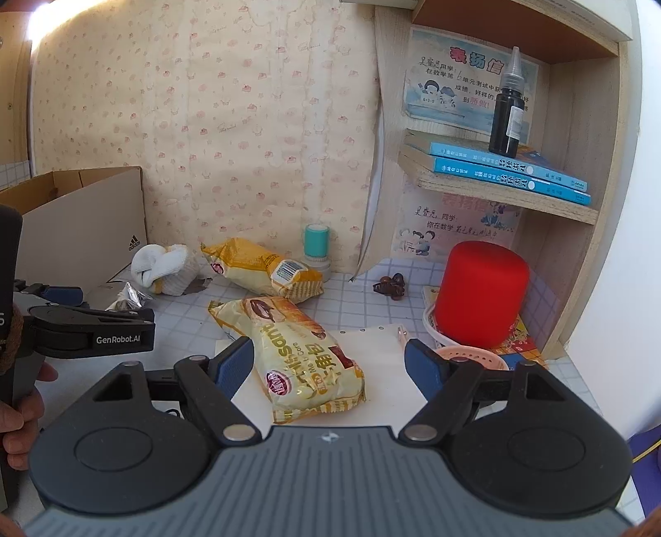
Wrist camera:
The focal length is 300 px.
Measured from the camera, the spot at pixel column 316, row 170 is 312 mm away.
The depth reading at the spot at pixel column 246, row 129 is 295 mm.
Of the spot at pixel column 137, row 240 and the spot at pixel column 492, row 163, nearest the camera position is the spot at pixel column 492, row 163.
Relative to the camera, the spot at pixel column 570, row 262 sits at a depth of 206 mm.
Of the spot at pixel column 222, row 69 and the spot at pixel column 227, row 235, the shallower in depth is the spot at pixel column 222, row 69.
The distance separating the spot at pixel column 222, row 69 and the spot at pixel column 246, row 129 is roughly 76 mm.
